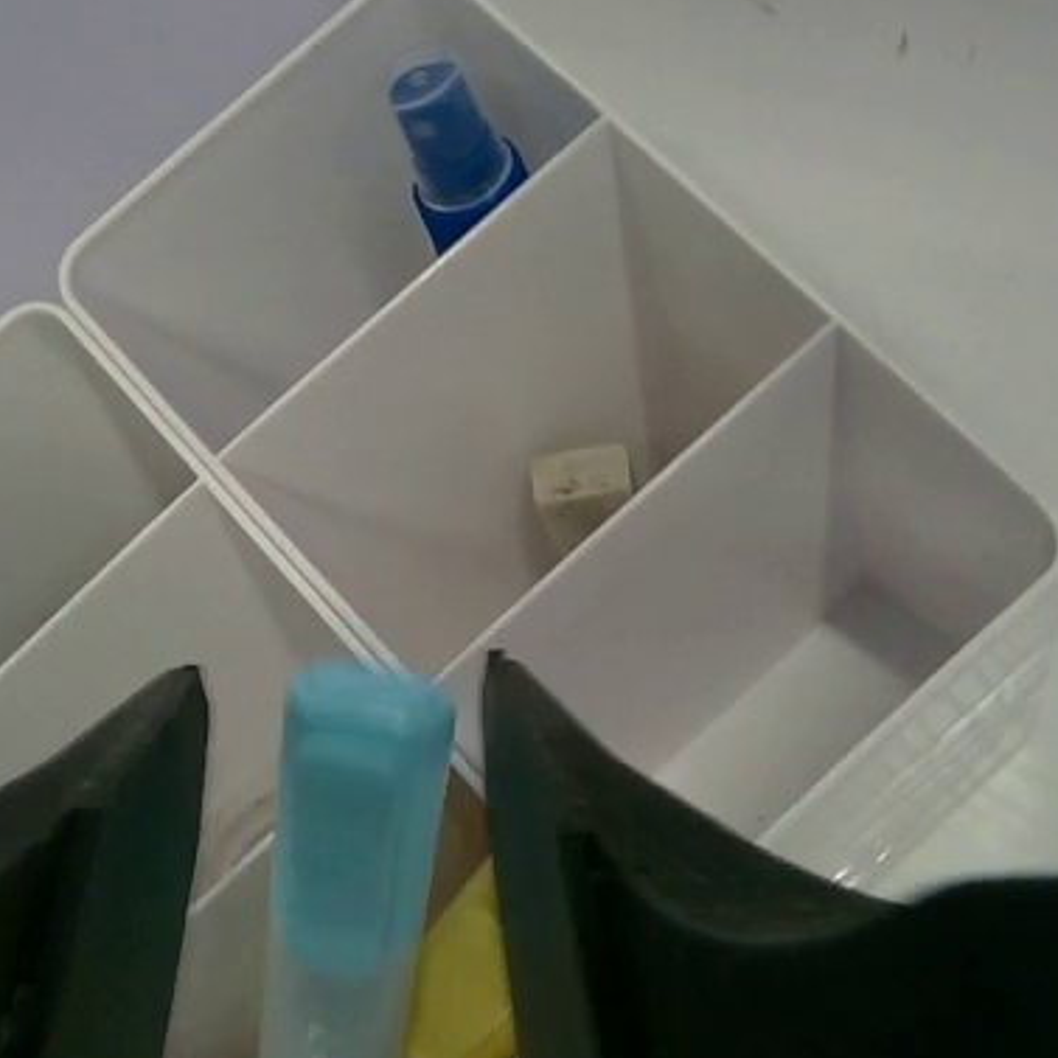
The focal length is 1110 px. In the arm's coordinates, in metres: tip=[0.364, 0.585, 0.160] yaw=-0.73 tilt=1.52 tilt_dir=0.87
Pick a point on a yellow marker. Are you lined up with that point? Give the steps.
Yellow marker: pixel (461, 1028)
Going straight down, the gripper lands at: (342, 690)
Offset right in the image ≈ -0.005 m (measured parallel to the ground, though from here the point appears right of the landing spot)
Offset up in the image ≈ -0.032 m
Image right, in the arm's axes = (cos(yaw), sin(yaw)) = (cos(-0.73), sin(-0.73)) = (0.745, -0.667)
Image up, in the arm's axes = (-sin(yaw), cos(yaw)) = (0.667, 0.745)
Move = offset right × image right + offset up × image up = -0.005 × (0.745, -0.667) + (-0.032) × (0.667, 0.745) = (-0.025, -0.021) m
Goal = tip + move = (0.364, 0.585) + (-0.025, -0.021) = (0.339, 0.564) m
Length of the move = √((-0.025)² + (-0.021)²) = 0.033 m
Lined up (within 0.02 m)? 0.033 ≥ 0.02, so no
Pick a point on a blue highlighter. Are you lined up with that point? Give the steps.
Blue highlighter: pixel (366, 733)
Going straight down, the gripper lands at: (342, 690)
Offset right in the image ≈ 0.005 m
Offset up in the image ≈ -0.008 m
Image right, in the arm's axes = (cos(yaw), sin(yaw)) = (cos(-0.73), sin(-0.73)) = (0.745, -0.667)
Image up, in the arm's axes = (-sin(yaw), cos(yaw)) = (0.667, 0.745)
Move = offset right × image right + offset up × image up = 0.005 × (0.745, -0.667) + (-0.008) × (0.667, 0.745) = (-0.002, -0.009) m
Goal = tip + move = (0.364, 0.585) + (-0.002, -0.009) = (0.362, 0.576) m
Length of the move = √((-0.002)² + (-0.009)²) = 0.009 m
Lined up (within 0.02 m)? 0.009 < 0.02, so yes
